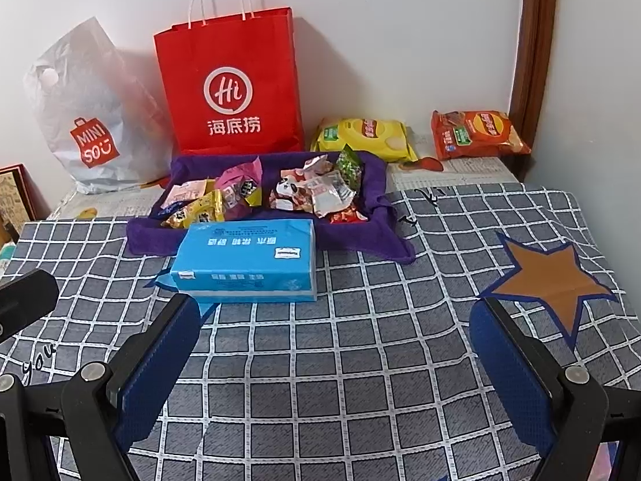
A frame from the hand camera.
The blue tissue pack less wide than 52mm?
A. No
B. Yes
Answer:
A. No
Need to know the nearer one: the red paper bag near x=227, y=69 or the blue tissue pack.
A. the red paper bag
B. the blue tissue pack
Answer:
B. the blue tissue pack
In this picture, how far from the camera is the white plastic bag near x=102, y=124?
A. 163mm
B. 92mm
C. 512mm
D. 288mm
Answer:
C. 512mm
